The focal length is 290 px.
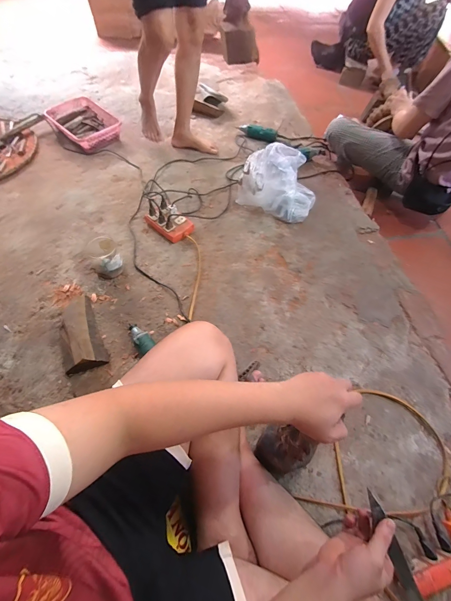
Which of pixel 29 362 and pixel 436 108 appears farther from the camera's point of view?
pixel 436 108

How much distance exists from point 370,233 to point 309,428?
0.87 meters

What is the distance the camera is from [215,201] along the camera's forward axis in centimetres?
113.8

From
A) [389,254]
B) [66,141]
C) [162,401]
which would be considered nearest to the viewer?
[162,401]

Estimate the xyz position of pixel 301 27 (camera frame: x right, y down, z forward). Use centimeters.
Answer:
(52.0, -187.7, 196.2)

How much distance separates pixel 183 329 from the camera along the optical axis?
60.9 centimetres

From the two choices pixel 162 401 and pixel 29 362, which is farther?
pixel 29 362

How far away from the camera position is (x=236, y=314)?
2.975ft

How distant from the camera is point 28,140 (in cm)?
125.9

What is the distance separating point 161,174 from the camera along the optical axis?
1224 mm

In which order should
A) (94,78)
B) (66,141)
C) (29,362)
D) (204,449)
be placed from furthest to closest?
(94,78) > (66,141) > (29,362) > (204,449)

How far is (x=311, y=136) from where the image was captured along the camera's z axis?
130.2 cm

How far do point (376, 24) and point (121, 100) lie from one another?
1338mm

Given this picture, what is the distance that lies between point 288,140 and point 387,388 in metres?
1.11

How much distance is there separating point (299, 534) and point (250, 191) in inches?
38.54

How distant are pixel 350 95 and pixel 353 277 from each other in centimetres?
134.0

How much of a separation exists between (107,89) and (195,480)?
183.1 cm

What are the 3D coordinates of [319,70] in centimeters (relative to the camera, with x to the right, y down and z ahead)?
(57.8, -141.1, 174.8)

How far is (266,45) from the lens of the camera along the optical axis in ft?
6.20

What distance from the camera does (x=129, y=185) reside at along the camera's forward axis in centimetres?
117.2

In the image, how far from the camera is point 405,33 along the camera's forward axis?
1399 mm

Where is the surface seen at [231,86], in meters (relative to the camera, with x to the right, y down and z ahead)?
(0.035, -1.185, 1.584)

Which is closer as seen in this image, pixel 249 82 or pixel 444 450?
pixel 444 450
